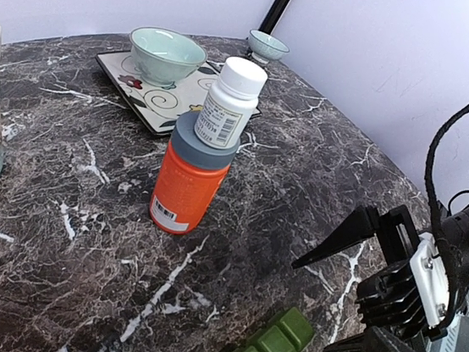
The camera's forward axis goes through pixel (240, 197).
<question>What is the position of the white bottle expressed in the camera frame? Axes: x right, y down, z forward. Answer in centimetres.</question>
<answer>(-0.7, -5.7, 17.3)</answer>
